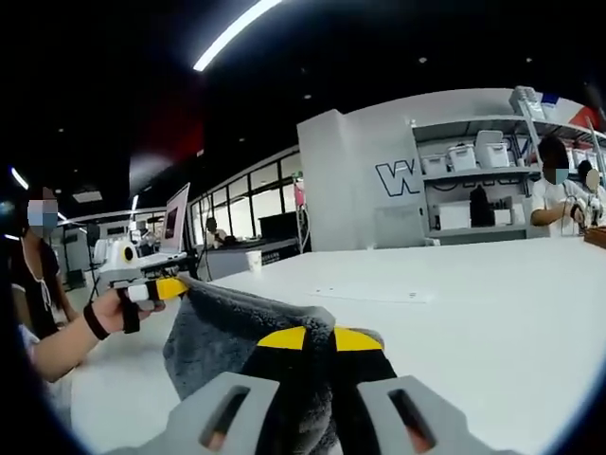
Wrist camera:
> How far does the camera sit from pixel column 292, row 249? [m] Digits only.
2.86
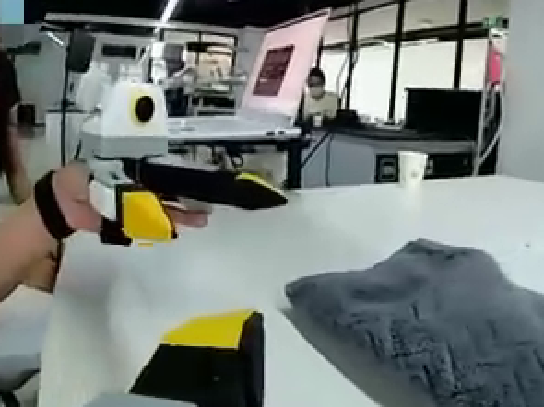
> How far does the camera sit from pixel column 297, row 371? [m] Digits only.
0.27
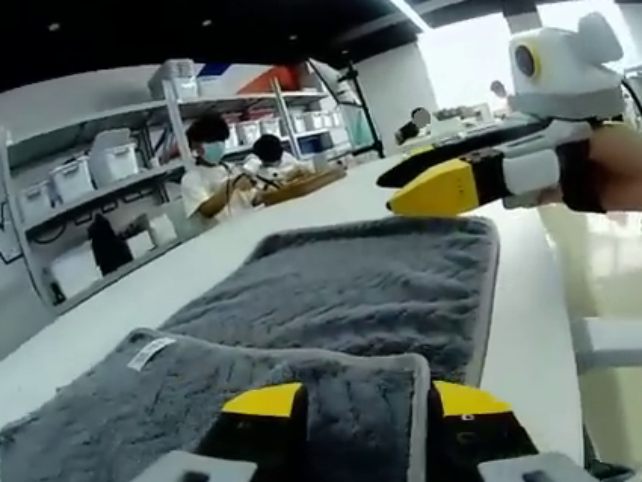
> How far does the camera sit from pixel column 156, row 266? [m] Digits only.
0.87
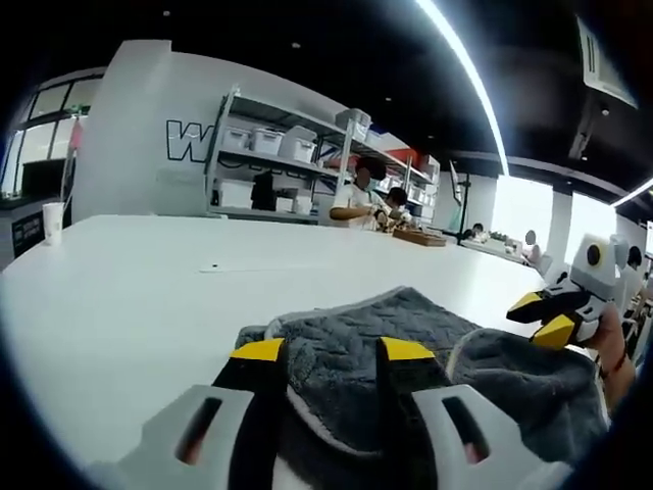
> How far does the camera sit from pixel column 243, row 131? [m] Digits only.
1.83
